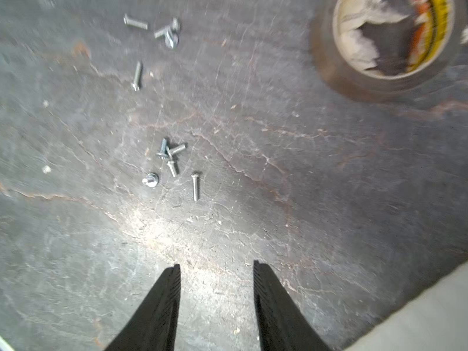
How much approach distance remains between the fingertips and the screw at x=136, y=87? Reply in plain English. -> The along-axis distance from the fingertips to the screw at x=136, y=87 works out to 126 millimetres.
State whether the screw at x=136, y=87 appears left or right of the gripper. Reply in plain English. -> Relative to my fingers, the screw at x=136, y=87 is on my left.
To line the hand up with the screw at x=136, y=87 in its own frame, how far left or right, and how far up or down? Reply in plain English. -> The alignment correction needed for the screw at x=136, y=87 in the gripper's frame is 74 millimetres left and 71 millimetres up.
